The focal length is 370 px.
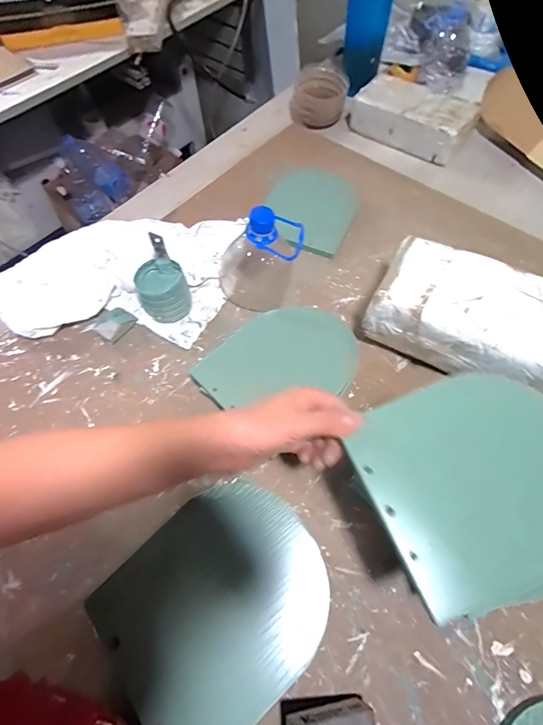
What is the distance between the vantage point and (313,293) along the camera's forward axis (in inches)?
21.31

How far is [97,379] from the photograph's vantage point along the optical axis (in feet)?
1.589

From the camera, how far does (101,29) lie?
3.217ft

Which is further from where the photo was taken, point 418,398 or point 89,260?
point 89,260

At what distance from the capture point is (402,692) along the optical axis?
0.336 m

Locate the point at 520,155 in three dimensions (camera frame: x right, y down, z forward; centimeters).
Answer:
(46.0, -38.2, 67.6)

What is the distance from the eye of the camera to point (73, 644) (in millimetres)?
351

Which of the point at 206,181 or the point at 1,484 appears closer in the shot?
the point at 1,484

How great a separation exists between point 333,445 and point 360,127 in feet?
2.239

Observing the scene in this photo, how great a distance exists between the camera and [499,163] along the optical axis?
0.661 m

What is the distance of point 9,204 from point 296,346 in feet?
4.476

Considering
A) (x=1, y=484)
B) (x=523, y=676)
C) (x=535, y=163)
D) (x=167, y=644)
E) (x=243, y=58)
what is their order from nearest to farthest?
1. (x=1, y=484)
2. (x=167, y=644)
3. (x=523, y=676)
4. (x=535, y=163)
5. (x=243, y=58)

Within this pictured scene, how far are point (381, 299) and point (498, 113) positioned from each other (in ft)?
1.826

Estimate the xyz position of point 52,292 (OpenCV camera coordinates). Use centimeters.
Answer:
(-30.6, -9.8, 51.1)

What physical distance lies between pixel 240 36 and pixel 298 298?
1.228m

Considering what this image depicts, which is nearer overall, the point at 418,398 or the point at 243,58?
the point at 418,398

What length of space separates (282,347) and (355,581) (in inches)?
10.60

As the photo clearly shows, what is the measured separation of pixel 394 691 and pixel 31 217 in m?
1.650

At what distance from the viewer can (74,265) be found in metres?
0.524

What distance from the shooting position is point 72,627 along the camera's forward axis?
1.178ft

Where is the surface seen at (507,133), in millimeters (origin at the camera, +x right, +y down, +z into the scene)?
(438, -425, 680)

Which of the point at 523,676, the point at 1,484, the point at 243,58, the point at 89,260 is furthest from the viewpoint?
the point at 243,58

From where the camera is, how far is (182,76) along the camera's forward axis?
4.773ft
